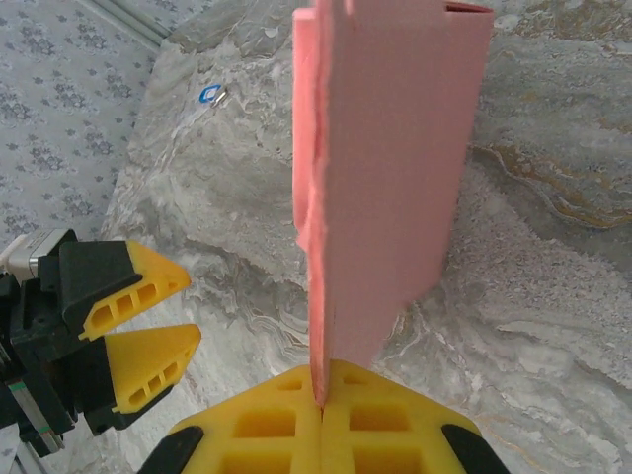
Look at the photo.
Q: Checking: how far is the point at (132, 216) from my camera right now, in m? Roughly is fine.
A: 0.58 m
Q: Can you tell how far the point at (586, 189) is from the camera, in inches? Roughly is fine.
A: 8 in
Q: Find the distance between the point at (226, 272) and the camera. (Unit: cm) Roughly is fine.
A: 39 cm
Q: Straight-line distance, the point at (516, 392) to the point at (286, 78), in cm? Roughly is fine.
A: 36 cm
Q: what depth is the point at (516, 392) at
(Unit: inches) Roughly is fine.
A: 8 in
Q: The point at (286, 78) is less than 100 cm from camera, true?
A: Yes
